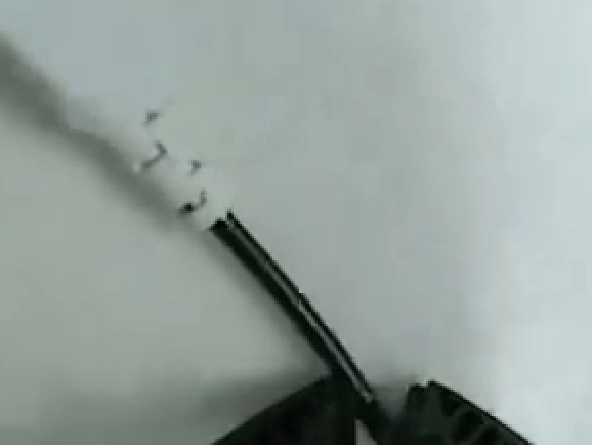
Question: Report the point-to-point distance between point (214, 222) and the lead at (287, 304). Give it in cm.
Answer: 1.4

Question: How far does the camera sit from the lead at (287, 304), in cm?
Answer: 12.2

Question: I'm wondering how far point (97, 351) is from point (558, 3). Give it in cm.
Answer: 7.6

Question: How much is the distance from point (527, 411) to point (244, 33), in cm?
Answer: 6.3

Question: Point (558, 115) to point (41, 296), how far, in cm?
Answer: 7.3

